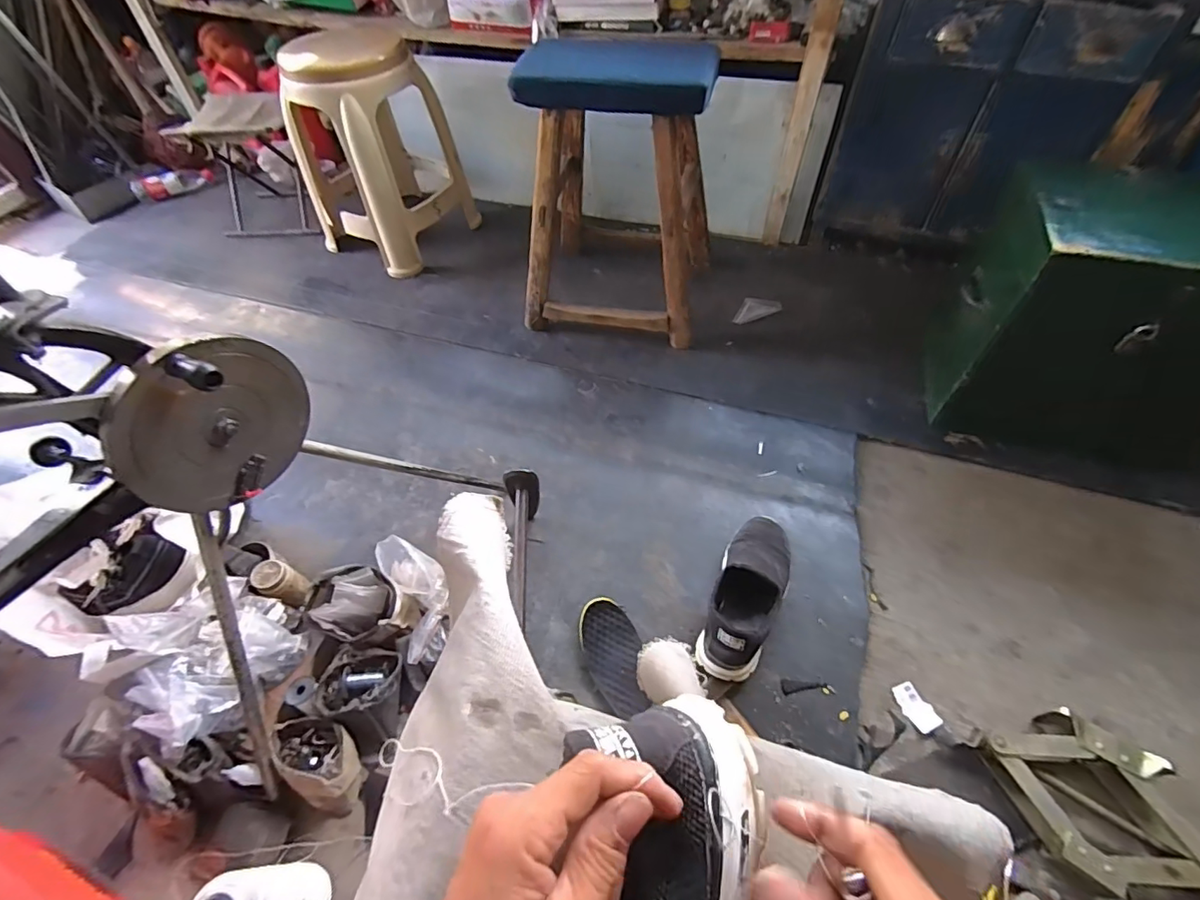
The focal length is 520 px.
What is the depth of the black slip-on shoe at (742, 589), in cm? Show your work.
Edges: (771, 518), (721, 680)
Physical span across the line of sight ≈ 24.9 cm
Span in pixels = √((771 − 721)² + (680 − 518)²) = 170 px
Distance = focal length × physical span / span in pixels = 520 × 24.9 / 170 = 76.2 cm
